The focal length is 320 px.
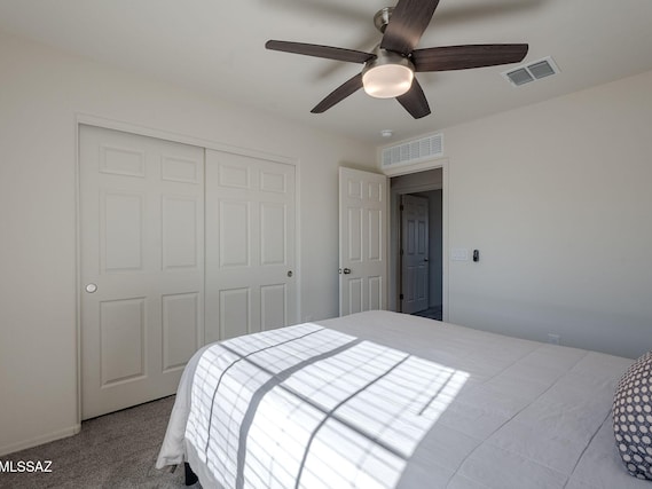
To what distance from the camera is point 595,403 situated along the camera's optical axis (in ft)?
3.52

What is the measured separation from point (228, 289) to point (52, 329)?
124 centimetres

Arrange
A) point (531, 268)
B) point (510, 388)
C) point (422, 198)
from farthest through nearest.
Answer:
point (422, 198), point (531, 268), point (510, 388)

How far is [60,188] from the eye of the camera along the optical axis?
2.02m

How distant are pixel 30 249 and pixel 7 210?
0.84 ft

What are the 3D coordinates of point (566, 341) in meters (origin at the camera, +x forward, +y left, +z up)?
(2.73, -2.03, -0.83)

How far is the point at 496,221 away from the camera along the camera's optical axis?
3.14 m

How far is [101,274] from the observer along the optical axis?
225 centimetres

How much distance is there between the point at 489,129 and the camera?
3164mm

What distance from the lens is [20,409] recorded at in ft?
6.15

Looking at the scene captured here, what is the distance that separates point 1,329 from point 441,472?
2.46 meters

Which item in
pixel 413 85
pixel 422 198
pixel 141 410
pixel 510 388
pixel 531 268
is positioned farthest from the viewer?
pixel 422 198

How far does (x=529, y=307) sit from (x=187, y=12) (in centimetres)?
342

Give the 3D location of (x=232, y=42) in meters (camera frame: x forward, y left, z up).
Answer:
(1.97, 0.59, 1.26)

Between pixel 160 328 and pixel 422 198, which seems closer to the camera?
pixel 160 328

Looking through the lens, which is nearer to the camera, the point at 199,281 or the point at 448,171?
the point at 199,281

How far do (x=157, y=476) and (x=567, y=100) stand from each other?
3.93 metres

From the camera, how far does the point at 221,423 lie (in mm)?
1217

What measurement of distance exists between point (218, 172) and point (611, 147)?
10.5ft

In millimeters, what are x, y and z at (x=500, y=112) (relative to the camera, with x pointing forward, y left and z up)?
(3080, -1668, 1265)

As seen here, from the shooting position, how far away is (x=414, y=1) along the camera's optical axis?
4.02ft

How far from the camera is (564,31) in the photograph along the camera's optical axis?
190cm

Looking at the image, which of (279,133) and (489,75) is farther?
(279,133)
